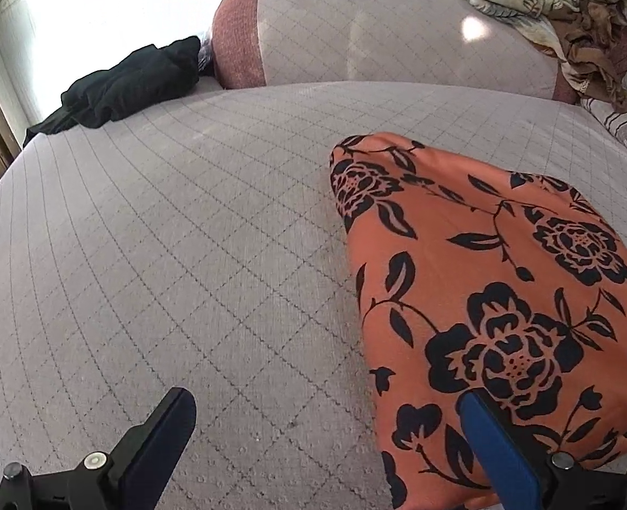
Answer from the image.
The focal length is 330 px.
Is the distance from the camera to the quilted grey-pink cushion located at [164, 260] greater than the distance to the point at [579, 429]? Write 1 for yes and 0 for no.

1

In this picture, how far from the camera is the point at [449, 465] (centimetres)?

about 9.9cm

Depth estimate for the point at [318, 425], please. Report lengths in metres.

about 0.157m

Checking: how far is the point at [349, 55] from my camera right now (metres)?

about 0.493m

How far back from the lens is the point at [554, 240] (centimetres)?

about 17.2cm

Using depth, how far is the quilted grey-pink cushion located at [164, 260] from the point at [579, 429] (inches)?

about 11.1in

